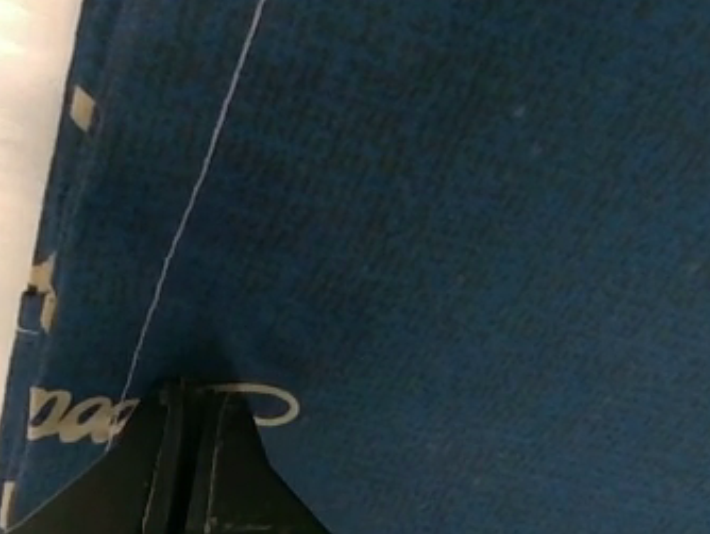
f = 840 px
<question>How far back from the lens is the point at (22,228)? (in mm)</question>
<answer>124 millimetres.</answer>
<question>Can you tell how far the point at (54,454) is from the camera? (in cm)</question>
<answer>14.3 centimetres.</answer>
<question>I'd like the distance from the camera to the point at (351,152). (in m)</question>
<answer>0.127 metres.</answer>
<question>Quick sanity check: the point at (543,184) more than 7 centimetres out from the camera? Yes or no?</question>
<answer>Yes.</answer>
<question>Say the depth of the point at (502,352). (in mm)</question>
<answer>155 millimetres.</answer>
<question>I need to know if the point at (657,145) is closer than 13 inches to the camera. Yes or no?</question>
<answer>Yes.</answer>
